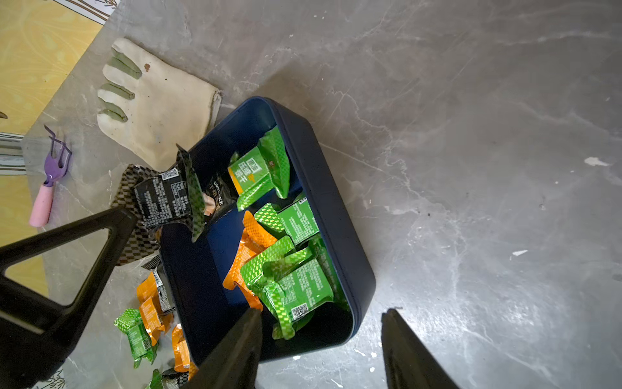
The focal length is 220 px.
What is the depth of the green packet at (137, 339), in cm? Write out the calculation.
True span ≈ 7.4 cm
Opposite edges: (125, 311), (146, 358)
Span in the image = √((146 - 125)² + (358 - 311)²) = 51 px
Depth = focal length · true span / span in the image = 220 · 7.4 / 51 = 31.9 cm
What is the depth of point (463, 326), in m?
0.171
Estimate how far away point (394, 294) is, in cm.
19.1
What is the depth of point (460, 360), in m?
0.173
